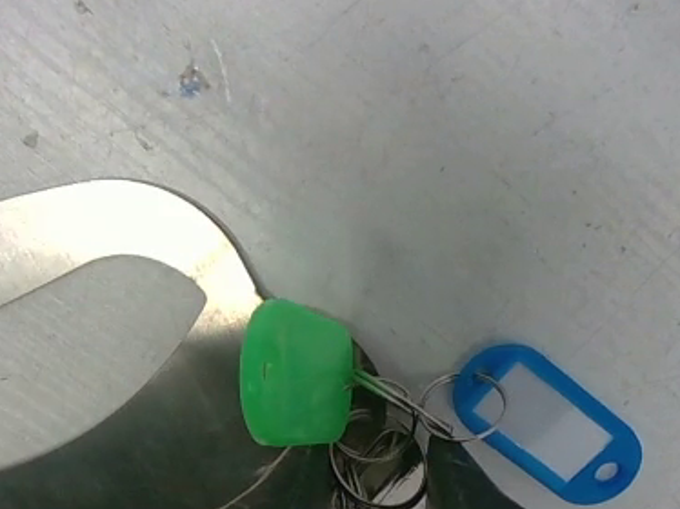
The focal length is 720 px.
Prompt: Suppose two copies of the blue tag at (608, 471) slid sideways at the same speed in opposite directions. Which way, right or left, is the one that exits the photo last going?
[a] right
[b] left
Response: b

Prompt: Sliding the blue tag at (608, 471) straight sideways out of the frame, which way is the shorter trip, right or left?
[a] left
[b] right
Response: b

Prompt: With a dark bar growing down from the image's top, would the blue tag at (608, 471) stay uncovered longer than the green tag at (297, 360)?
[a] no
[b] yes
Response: b

